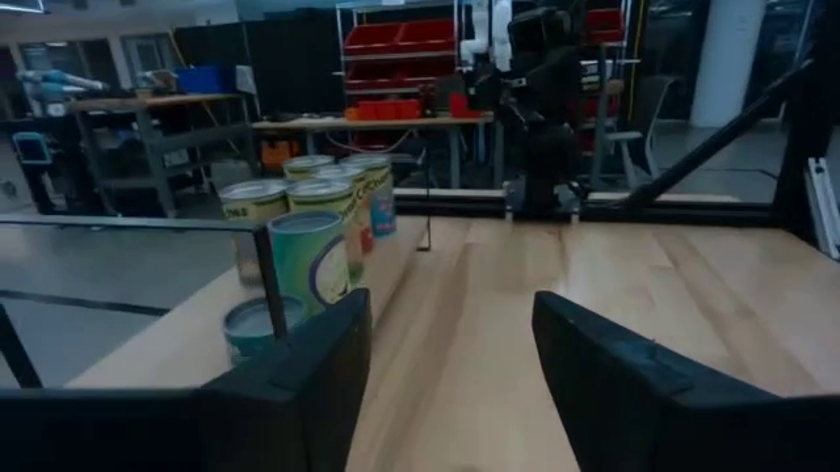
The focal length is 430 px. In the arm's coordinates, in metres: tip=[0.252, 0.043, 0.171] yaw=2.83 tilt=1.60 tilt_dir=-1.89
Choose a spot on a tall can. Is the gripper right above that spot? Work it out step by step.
Tall can: at (307, 231)
Where the gripper would land: below the image
Offset right in the image ≈ -0.106 m
Offset up in the image ≈ 0.236 m
Image right, in the arm's axes = (cos(yaw), sin(yaw)) = (cos(2.83), sin(2.83)) = (-0.952, 0.307)
Image up, in the arm's axes = (-sin(yaw), cos(yaw)) = (-0.307, -0.952)
Move = offset right × image right + offset up × image up = -0.106 × (-0.952, 0.307) + 0.236 × (-0.307, -0.952) = (0.028, -0.257) m
New position = tip + move = (0.252, 0.043) + (0.028, -0.257) = (0.280, -0.214) m
Distance to move = √(0.028² + (-0.257)²) = 0.259 m
Lined up (within 0.02 m)? 0.259 ≥ 0.02, so no
